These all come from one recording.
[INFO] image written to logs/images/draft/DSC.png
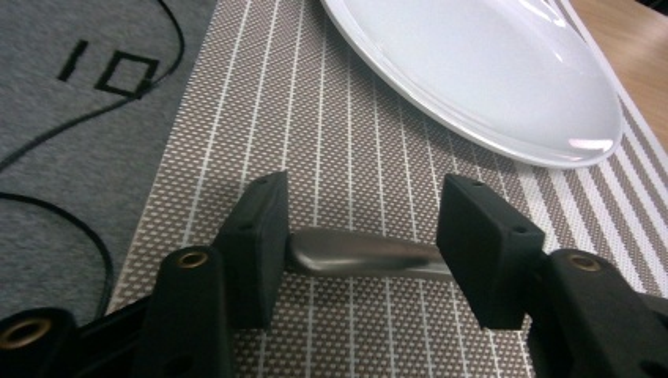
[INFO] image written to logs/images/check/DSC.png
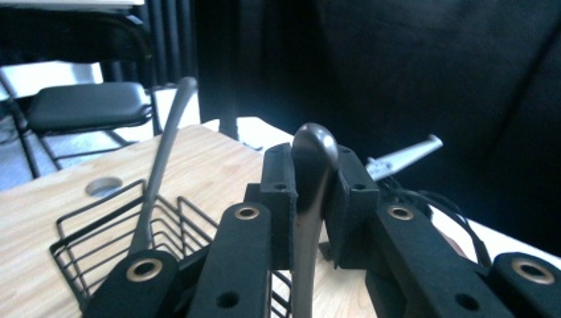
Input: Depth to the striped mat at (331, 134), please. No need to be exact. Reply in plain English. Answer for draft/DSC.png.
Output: Maybe 0.14 m.
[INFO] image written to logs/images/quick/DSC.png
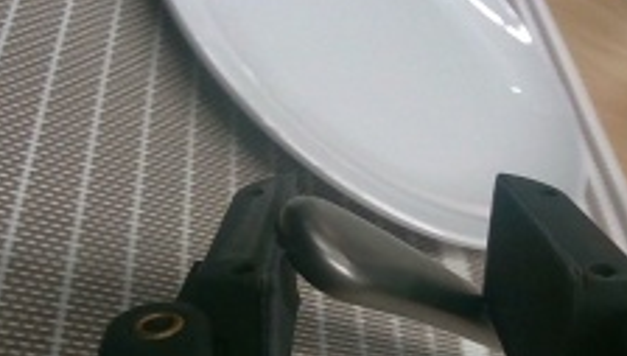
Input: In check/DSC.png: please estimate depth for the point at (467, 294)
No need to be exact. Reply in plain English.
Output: It's about 0.05 m away.
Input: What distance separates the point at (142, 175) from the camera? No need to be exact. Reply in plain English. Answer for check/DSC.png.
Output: The depth is 0.46 m.
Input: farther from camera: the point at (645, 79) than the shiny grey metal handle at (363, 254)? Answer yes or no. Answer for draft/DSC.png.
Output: Yes.
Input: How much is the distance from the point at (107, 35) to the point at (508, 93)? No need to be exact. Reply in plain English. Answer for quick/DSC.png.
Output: roughly 0.18 m
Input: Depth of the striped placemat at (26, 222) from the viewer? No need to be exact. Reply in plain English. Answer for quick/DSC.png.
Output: I'd estimate 0.13 m.
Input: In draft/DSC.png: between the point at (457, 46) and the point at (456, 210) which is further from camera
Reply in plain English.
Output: The point at (457, 46), by depth.
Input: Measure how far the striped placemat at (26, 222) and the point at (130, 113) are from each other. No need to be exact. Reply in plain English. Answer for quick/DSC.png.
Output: 0.04 m or so.
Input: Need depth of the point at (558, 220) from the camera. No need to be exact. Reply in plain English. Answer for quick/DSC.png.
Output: The camera is 0.09 m from the point at (558, 220).
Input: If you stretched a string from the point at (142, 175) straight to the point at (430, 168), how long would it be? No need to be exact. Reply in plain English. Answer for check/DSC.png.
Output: Around 1.05 m, point to point.
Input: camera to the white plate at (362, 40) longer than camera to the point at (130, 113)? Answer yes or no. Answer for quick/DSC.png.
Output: Yes.
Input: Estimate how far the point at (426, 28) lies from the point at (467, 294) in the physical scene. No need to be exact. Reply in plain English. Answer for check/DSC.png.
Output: Looks like 1.14 m.
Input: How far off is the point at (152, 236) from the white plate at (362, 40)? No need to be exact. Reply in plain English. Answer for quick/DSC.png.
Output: I'd say 0.13 m.
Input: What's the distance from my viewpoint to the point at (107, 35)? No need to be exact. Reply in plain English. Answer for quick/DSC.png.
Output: That's 0.18 m.
